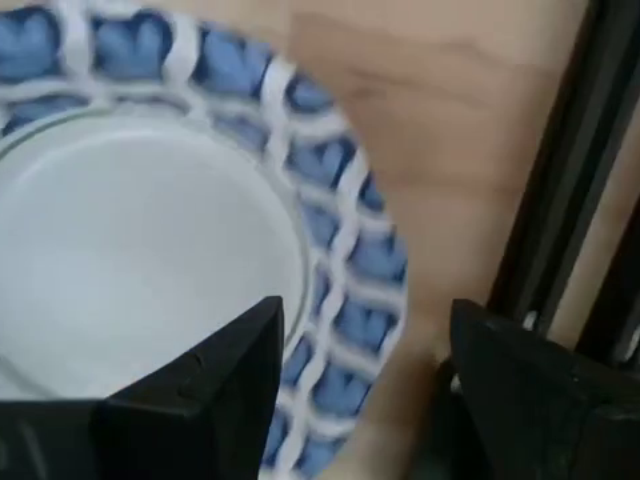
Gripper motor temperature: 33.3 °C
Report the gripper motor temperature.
The gripper motor temperature is 33.3 °C.
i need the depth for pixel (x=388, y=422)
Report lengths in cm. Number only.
20.7
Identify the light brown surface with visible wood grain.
It looks like a wooden tabletop.
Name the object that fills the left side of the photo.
A plate
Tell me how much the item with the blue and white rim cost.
Can't tell from a photo
